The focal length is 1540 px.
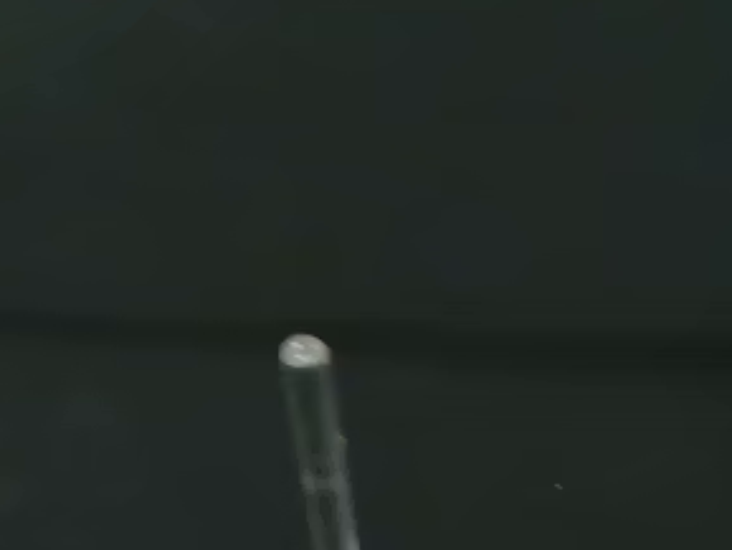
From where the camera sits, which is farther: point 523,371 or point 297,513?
point 523,371

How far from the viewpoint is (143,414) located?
0.572m

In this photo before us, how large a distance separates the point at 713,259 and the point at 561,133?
9.7cm

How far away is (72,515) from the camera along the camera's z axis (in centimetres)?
53.7

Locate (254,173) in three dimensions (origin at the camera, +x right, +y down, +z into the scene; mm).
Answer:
(-48, -44, 672)

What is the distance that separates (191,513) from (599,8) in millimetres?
351

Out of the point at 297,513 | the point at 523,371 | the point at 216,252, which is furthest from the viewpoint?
the point at 216,252

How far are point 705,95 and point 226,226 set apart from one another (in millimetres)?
228

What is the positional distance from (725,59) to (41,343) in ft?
1.131

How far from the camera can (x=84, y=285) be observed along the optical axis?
620mm

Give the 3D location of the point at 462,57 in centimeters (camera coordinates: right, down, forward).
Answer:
(4.4, -10.0, 73.3)

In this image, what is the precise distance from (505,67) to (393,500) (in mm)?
258

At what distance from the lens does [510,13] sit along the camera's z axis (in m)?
0.758

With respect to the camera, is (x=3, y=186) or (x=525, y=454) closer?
(x=525, y=454)

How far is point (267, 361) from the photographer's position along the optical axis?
593 mm

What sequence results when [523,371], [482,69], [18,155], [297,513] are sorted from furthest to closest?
[482,69], [18,155], [523,371], [297,513]

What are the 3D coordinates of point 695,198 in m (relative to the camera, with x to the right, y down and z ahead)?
(0.138, -0.031, 0.665)

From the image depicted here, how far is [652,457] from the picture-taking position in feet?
1.846

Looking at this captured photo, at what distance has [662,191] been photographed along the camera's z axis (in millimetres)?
667

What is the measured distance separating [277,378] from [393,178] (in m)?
0.125

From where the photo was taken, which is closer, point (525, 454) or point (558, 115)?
point (525, 454)

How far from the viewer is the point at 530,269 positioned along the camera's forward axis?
0.632m

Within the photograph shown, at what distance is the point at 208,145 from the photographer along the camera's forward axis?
684 millimetres
